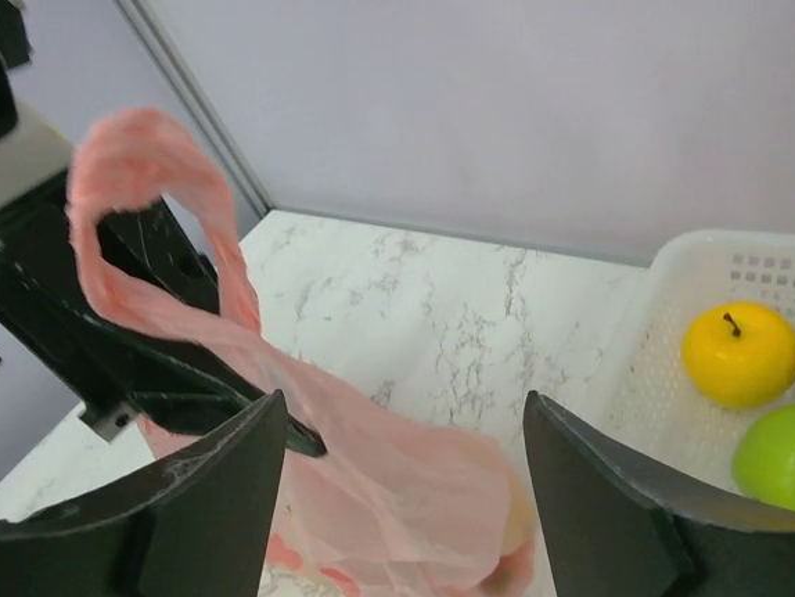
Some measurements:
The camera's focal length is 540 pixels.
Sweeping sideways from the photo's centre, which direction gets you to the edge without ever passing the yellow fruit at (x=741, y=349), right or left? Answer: Left
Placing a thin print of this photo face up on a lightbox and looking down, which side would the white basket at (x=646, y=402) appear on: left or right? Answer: Right
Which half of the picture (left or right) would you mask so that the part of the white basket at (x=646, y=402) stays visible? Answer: Left
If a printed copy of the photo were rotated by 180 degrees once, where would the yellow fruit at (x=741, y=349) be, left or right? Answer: Left
